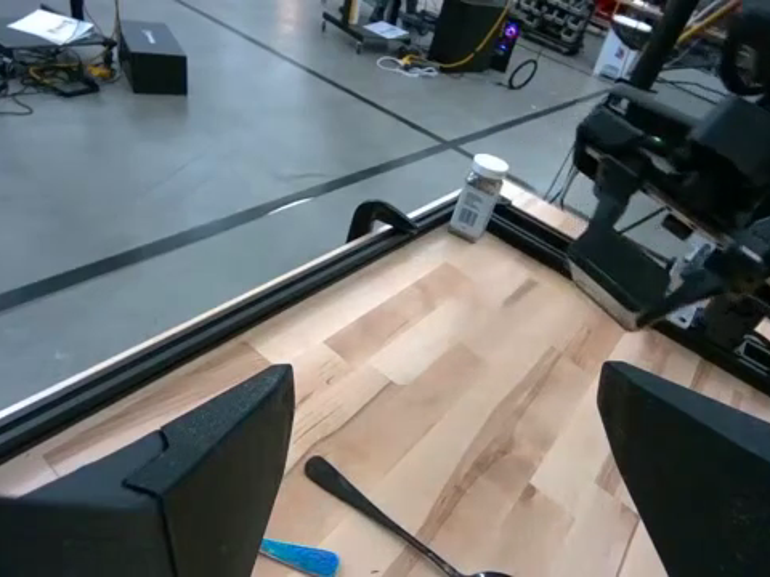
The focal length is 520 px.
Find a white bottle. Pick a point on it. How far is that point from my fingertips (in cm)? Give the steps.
Where the fingertips would meet: at (448, 384), depth ≈ 11.0 cm
White bottle: at (483, 183), depth ≈ 65.3 cm
Forward = object depth - fingertip depth = 65.3 - 11.0 = 54.3 cm
Right of the fingertips ≈ 9.4 cm
Down from the fingertips ≈ -15.7 cm
Total distance = √(forward² + right² + down²) = √(54.3² + 9.4² + (-15.7)²) = 57.3 cm
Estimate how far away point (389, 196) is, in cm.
256.2
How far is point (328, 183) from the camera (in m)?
2.530
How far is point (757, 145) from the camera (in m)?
0.290
